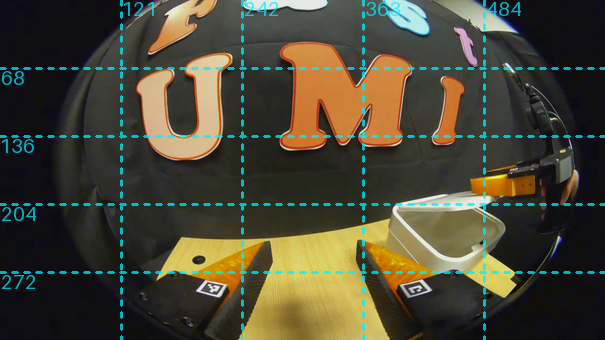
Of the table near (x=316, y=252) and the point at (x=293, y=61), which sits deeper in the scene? table near (x=316, y=252)
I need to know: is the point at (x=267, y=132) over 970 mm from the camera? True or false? false
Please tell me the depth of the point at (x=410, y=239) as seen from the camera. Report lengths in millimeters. 228
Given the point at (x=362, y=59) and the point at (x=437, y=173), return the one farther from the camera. point at (x=437, y=173)
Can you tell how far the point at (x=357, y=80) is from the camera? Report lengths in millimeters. 370
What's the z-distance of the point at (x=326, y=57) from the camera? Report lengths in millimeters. 334
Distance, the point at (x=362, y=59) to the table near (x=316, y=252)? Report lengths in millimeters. 662
